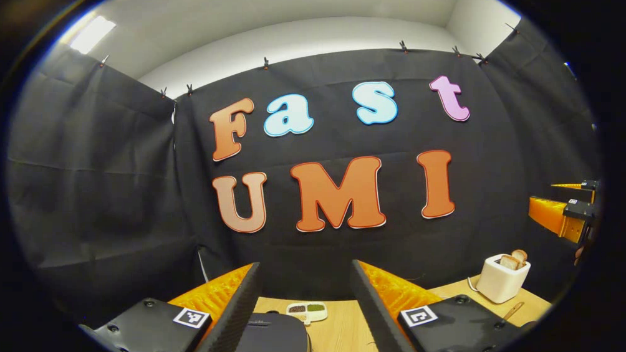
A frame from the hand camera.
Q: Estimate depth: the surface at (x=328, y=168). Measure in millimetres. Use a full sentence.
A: The surface at (x=328, y=168) is at a depth of 798 mm.
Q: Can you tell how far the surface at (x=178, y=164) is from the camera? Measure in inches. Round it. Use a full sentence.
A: The distance from the camera to the surface at (x=178, y=164) is 40 in.
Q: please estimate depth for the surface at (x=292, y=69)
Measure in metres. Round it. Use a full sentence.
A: In camera coordinates, the surface at (x=292, y=69) has a depth of 0.92 m.
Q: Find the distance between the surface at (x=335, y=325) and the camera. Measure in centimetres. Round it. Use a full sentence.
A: Measured from the camera, the surface at (x=335, y=325) is 52 cm away.
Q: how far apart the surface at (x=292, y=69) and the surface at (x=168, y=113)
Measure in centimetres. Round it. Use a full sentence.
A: The 3D distance between the surface at (x=292, y=69) and the surface at (x=168, y=113) comes to 88 cm.
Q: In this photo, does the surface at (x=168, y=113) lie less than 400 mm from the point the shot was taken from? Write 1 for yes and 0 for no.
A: 0
